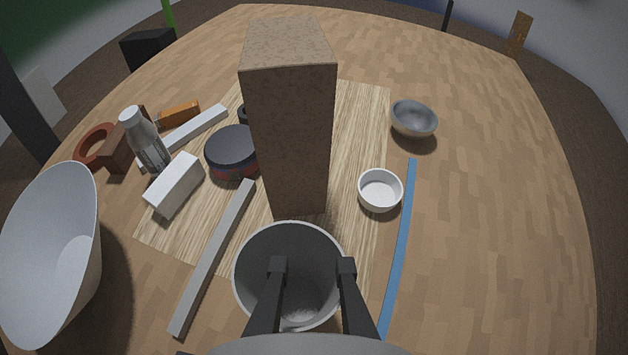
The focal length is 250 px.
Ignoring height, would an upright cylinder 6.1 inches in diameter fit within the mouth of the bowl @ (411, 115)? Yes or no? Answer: No
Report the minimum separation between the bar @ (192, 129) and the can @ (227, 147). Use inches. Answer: About 2.2 inches
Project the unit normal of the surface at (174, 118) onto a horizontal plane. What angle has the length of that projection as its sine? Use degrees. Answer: About 90 deg
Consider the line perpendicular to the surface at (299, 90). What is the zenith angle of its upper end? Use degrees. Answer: About 90 deg
